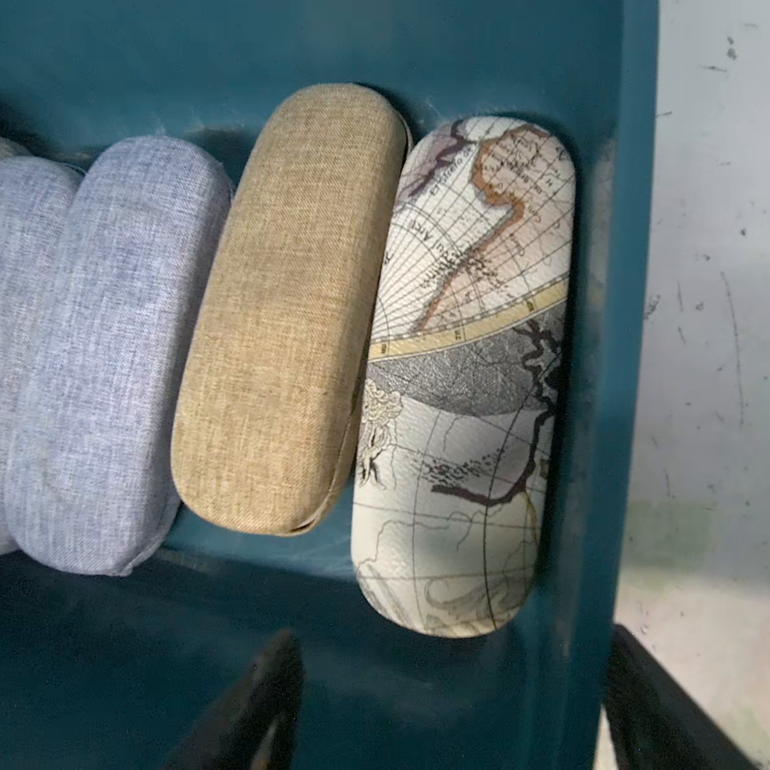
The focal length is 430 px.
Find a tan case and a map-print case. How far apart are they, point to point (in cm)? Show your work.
Tan case: at (284, 299), depth ~ 14.4 cm
Map-print case: at (471, 373), depth ~ 13.1 cm
Gap in the image plane ~ 6.5 cm
Depth gap = 14.4 - 13.1 = 1.3 cm
Total distance = sqrt(gap in the image plane**2 + depth gap**2) = sqrt(6.5**2 + 1.3**2) = 6.6 cm
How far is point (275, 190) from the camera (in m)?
0.154
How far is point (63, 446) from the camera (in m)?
0.157
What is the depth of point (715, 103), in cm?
16.0
